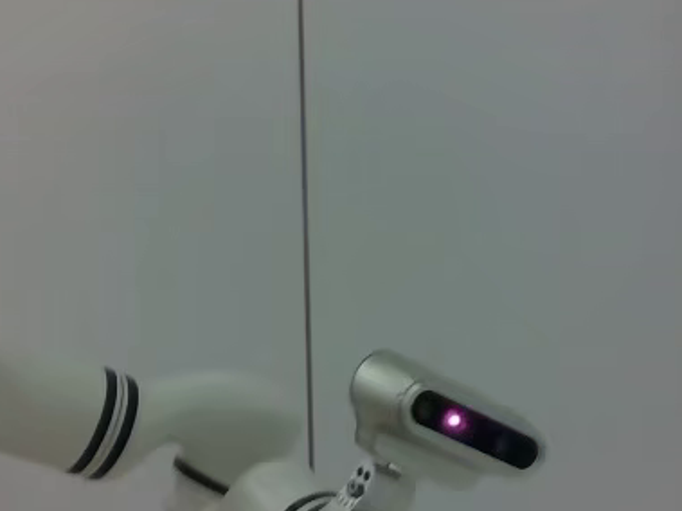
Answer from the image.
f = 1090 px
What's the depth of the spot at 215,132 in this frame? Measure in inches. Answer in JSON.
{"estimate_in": 29.6}
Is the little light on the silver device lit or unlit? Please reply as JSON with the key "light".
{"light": "lit"}
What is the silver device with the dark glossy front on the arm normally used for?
Capturing images or sensing depth
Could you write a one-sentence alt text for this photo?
A white robot arm with dark ring bands carries a silver camera-like device in front of a plain pale wall.
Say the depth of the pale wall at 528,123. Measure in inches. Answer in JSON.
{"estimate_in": 31.0}
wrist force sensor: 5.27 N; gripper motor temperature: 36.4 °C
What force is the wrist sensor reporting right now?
5.27 N
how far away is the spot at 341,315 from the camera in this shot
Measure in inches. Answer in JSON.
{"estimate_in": 29.7}
